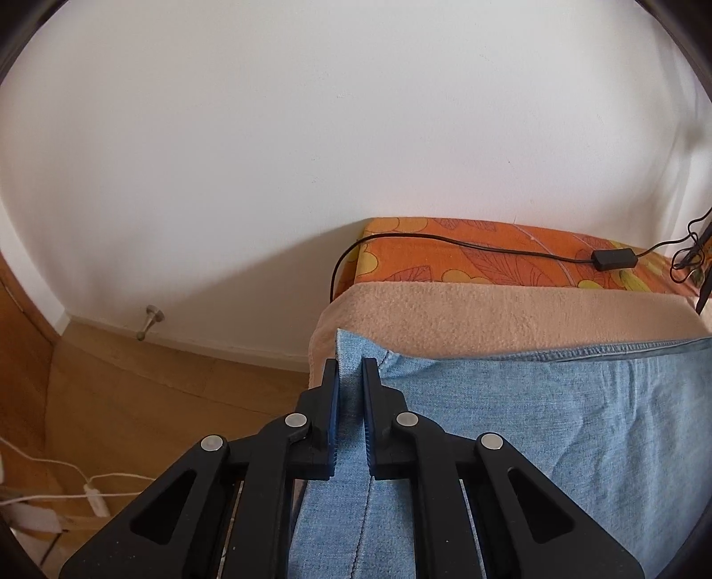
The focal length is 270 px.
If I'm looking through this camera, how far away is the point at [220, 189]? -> about 0.263 meters
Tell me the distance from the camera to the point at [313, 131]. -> about 0.211 meters
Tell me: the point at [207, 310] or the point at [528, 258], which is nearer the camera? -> the point at [528, 258]
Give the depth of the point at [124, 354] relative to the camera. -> about 0.594 meters
